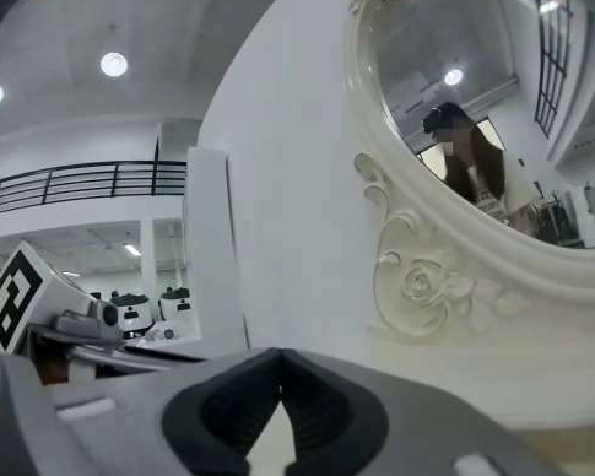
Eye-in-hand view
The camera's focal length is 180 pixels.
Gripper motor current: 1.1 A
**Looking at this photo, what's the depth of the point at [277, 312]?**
62.8cm.

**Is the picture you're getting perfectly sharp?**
No, it looks a bit soft, and fine details are hard to make out.

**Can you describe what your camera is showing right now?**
My gripper is at the bottom of the view, in front of a white wall and a cream mirror frame with ornate carving. The mirror reflects a person with long hair whose face is blurred out. To the left is a high-ceilinged room with a black railing on an upper level, some white and dark machines, and a white block with a black-and-white marker pattern.

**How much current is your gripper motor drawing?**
My gripper motor is drawing 1.1 A.

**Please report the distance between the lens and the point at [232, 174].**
104.2cm.

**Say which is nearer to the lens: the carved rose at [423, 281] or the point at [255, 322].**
The carved rose at [423, 281].

